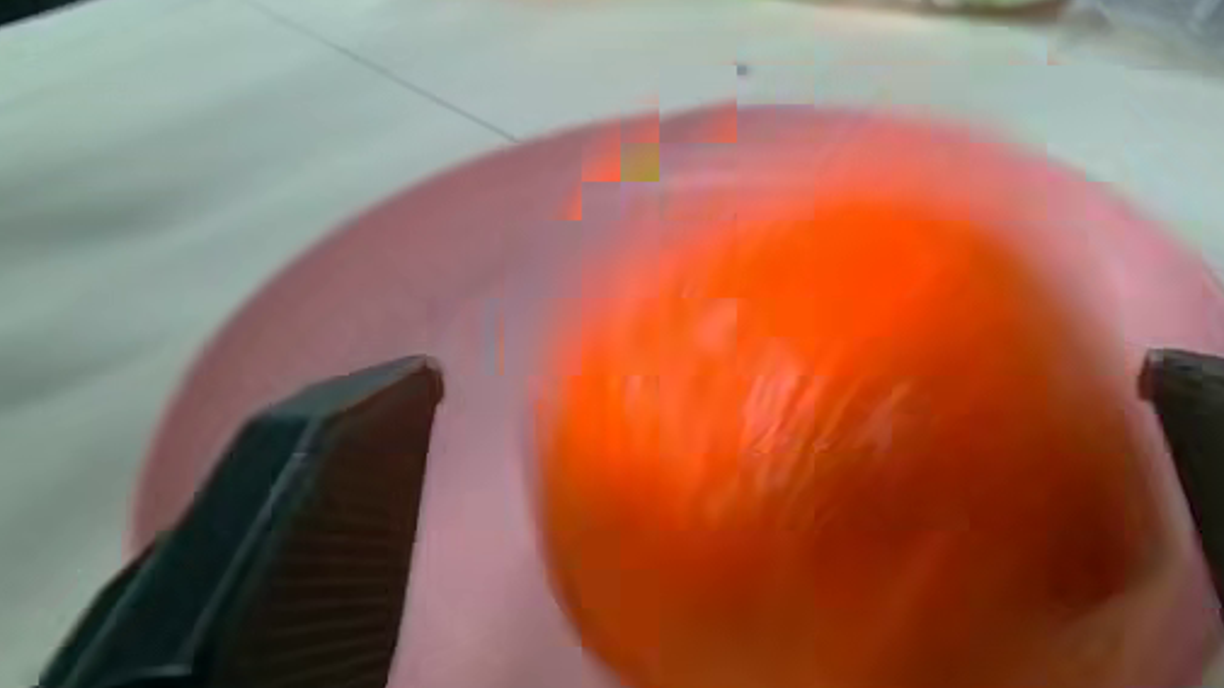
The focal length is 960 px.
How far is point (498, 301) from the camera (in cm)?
22.8
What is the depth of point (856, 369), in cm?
9.0
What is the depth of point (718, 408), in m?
0.093
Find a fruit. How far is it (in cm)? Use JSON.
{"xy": [849, 524], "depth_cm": 8.8}
